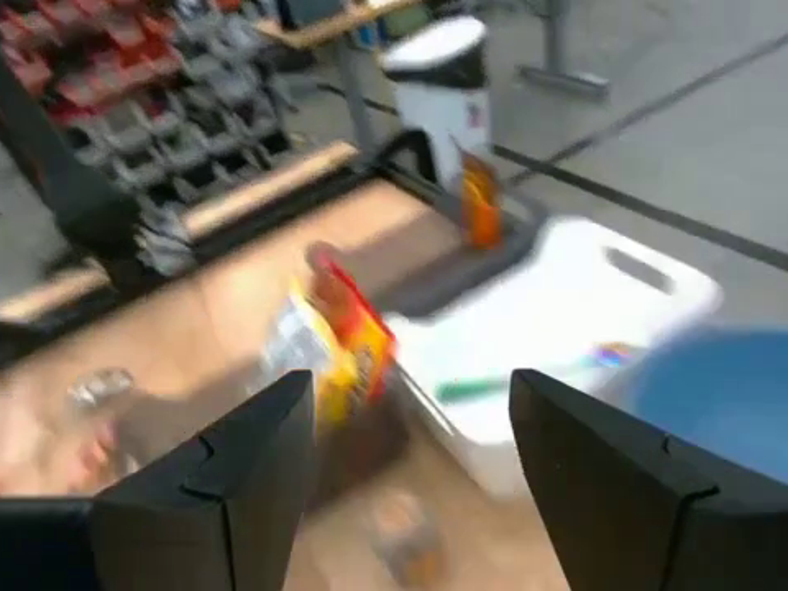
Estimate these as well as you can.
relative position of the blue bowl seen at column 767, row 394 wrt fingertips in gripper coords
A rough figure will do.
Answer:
right: 24 centimeters; down: 11 centimeters; forward: 19 centimeters
